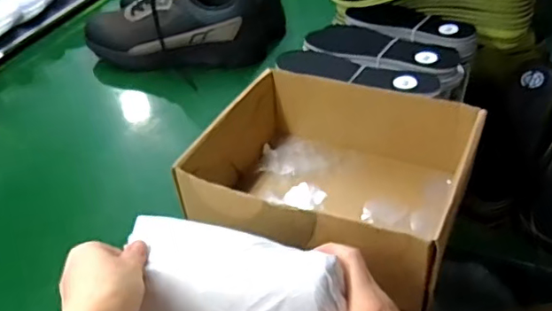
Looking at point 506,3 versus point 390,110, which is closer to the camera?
point 390,110

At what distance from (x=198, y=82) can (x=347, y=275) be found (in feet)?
1.838

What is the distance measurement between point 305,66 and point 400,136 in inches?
5.99

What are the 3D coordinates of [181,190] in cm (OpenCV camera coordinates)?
(-9.5, 3.5, 55.3)

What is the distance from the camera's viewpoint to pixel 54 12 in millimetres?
1108

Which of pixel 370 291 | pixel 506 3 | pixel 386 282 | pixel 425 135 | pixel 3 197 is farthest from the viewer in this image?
pixel 506 3

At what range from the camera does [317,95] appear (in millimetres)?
689

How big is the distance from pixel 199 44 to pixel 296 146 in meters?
0.309

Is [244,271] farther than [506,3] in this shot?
No

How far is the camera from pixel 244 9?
0.886 meters

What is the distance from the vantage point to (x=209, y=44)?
90.3 cm

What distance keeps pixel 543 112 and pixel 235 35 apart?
0.531m

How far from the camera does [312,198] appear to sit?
2.046 ft

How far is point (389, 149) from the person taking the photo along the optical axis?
0.682 m

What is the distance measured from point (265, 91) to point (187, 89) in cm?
24.8

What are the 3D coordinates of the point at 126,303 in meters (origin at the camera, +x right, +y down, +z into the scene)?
(-0.101, 0.100, 0.370)

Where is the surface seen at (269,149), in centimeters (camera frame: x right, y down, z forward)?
(-0.8, -0.8, 69.5)

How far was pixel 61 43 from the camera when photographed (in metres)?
1.076

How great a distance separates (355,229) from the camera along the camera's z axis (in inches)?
18.74

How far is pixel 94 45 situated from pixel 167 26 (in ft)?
0.445

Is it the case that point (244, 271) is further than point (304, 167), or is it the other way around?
point (304, 167)

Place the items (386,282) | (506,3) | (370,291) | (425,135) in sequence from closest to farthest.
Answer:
(370,291), (386,282), (425,135), (506,3)

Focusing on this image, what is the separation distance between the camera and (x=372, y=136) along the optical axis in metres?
0.686
